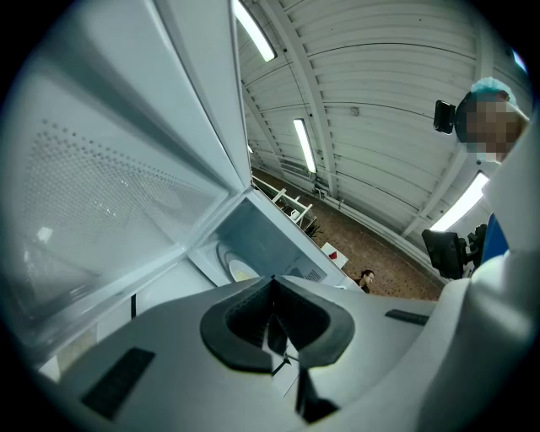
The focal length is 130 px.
Input: How far off is point (294, 138) from whoever took this picture?
Output: I'd say 2.79 metres.
Input: Give the depth of point (293, 179) relative to the camera.
Output: It's about 4.05 metres away.
Input: How far is point (381, 205) from me, looking through this camera?
Output: 2.19 metres.
Input: How far is point (341, 153) from where the picture was taken?
Output: The depth is 2.13 metres.
